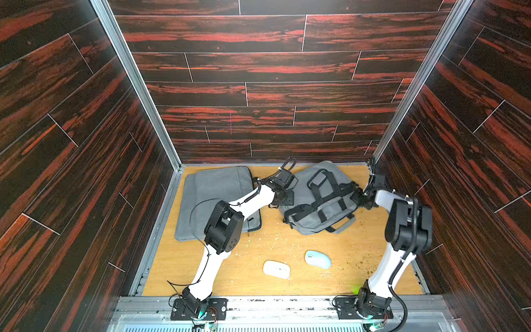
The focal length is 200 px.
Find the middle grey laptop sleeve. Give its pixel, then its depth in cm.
(221, 183), 104.3 cm
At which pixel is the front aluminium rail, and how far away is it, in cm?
(247, 314), 74.5 cm
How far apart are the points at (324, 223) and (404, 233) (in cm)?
40.9
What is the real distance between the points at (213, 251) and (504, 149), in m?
0.860
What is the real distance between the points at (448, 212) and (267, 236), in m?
0.699
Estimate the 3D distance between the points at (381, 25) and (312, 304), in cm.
105.5
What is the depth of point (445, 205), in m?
0.743
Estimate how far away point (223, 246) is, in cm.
56.8
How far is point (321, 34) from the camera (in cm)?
73.0
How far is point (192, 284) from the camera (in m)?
0.643
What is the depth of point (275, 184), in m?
0.733
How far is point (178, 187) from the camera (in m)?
1.111
